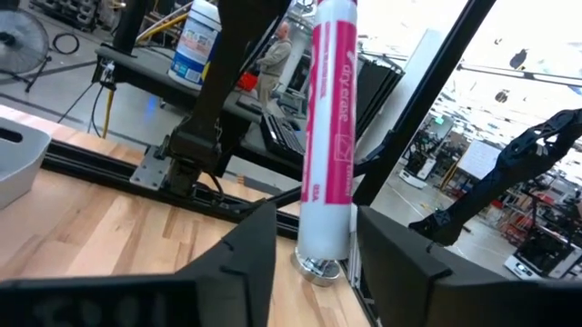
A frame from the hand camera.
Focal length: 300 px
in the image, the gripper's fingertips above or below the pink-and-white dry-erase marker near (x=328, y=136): below
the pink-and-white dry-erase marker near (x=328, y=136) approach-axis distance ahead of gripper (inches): 0.4
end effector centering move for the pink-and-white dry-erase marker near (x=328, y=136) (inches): right 0.1, then up 1.1
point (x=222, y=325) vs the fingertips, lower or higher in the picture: lower
